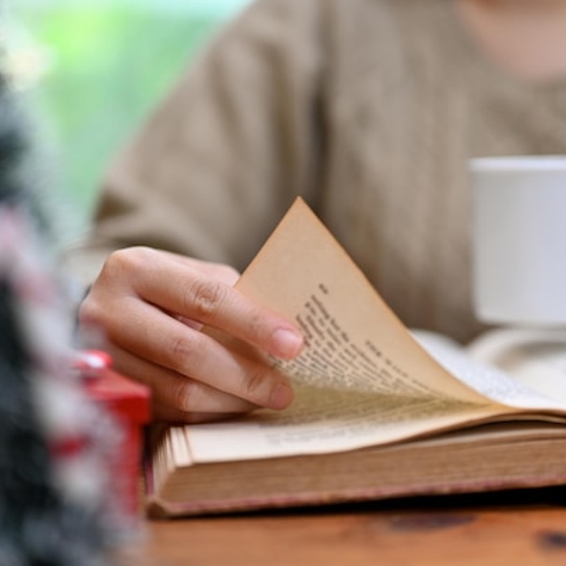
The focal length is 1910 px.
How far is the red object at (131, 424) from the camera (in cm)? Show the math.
Edge pixels: (83, 350), (137, 514)
True size ≈ 6.0 cm
Size in the image = √((137 - 83)² + (514 - 350)²) = 173 px
Distance from the camera = focal length × true size / size in the image = 1910 × 6.0 / 173 = 66.2 cm
